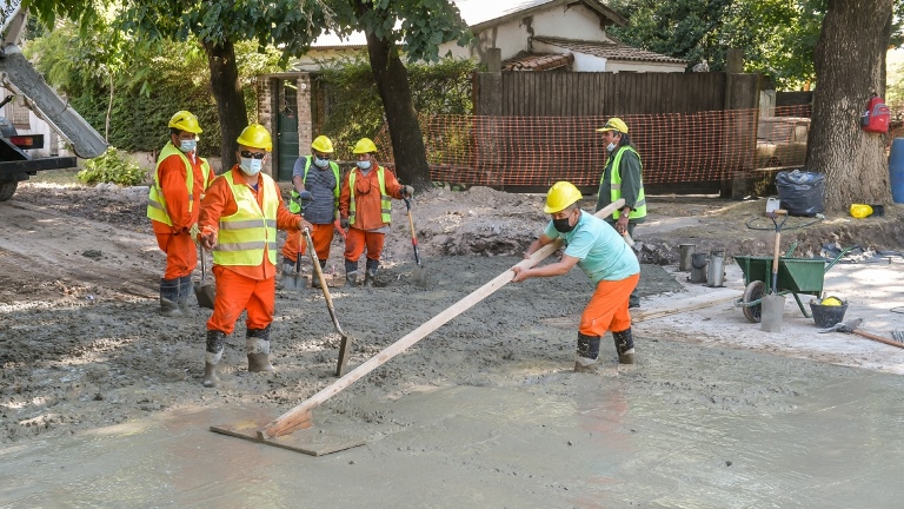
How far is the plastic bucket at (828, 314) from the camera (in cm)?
877.3
